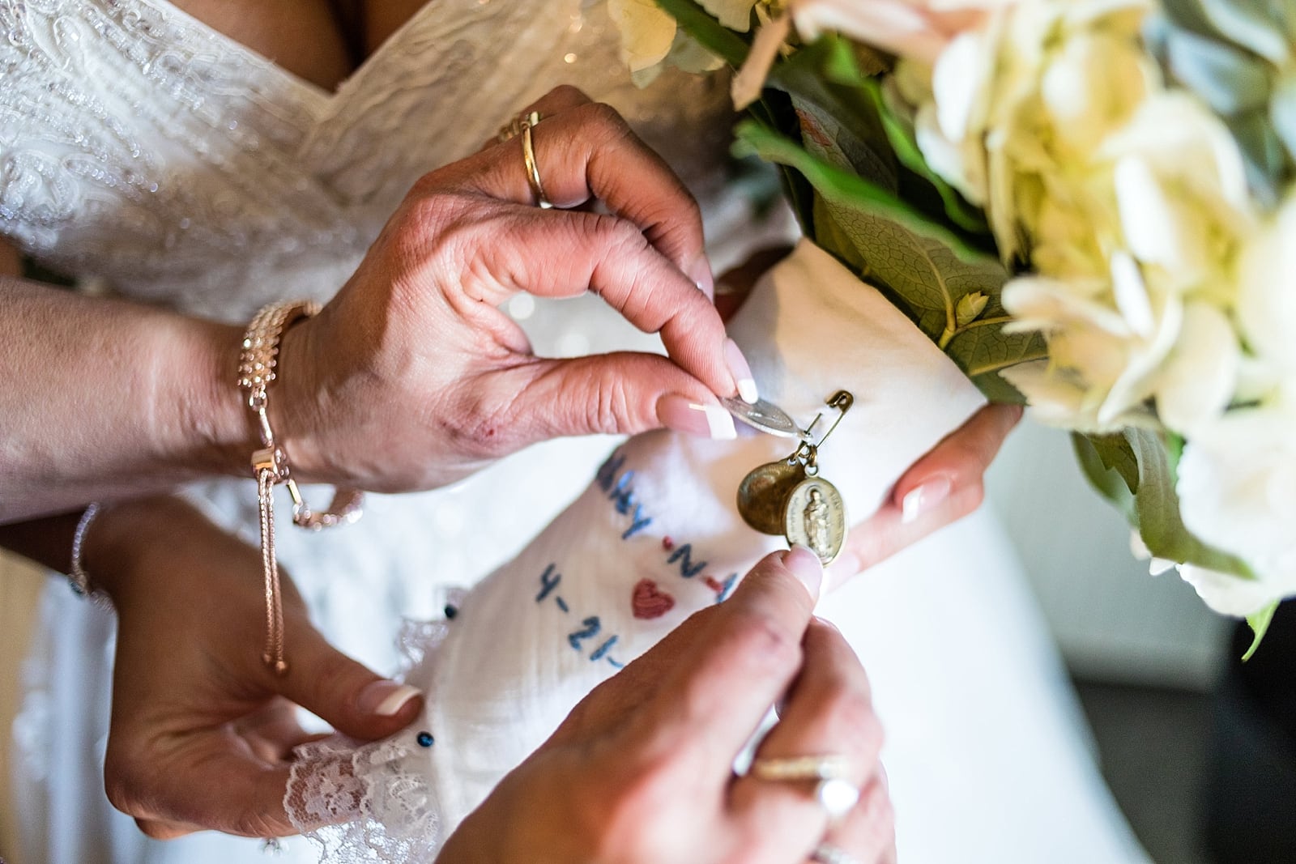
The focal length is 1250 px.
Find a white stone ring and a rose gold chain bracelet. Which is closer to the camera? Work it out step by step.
White stone ring: pixel (820, 772), depth ≈ 24.9 cm
Rose gold chain bracelet: pixel (278, 461), depth ≈ 35.6 cm
Comparison: 24.9 < 35.6
Answer: white stone ring
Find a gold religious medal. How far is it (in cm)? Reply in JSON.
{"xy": [818, 498], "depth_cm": 31.1}
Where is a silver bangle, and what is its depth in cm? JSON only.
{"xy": [78, 548], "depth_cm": 43.1}
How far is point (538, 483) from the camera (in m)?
0.511
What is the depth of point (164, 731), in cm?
38.0
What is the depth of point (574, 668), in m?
0.333
